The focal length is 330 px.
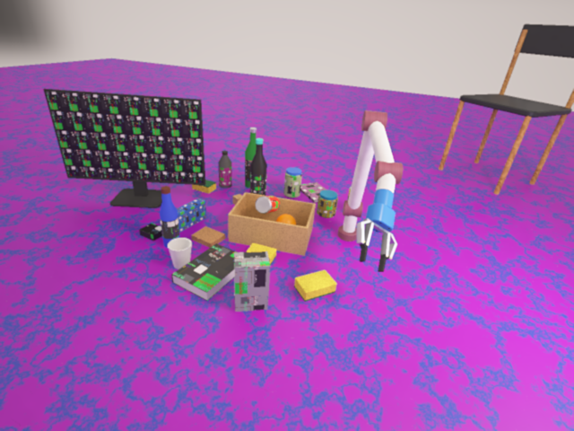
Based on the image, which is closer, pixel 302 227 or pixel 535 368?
pixel 535 368

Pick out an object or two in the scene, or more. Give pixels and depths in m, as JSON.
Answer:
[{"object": "monitor", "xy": [129, 141], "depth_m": 1.396}, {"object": "cup", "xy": [182, 255], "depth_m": 1.090}, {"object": "sponge", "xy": [315, 285], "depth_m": 1.042}, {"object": "book", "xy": [206, 272], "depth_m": 1.069}]

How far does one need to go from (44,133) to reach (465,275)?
2.610m

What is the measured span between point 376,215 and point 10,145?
223.0cm

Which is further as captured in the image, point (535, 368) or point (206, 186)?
point (206, 186)

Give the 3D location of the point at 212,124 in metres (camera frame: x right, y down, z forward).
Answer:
(-0.612, -0.744, 2.716)

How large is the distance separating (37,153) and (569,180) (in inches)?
129.04

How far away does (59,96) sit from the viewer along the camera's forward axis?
1.301 m

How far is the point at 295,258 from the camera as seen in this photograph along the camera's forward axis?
48.26 inches

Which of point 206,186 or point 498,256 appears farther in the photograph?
point 206,186

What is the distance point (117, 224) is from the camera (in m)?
1.338

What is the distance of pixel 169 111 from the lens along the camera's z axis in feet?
4.398

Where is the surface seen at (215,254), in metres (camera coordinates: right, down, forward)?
(-0.248, 0.135, 1.154)

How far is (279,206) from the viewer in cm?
136.5

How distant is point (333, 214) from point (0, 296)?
119.2cm

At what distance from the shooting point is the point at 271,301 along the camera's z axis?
1.026 meters

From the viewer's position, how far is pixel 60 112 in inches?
52.39

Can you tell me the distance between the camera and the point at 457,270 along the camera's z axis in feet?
4.037
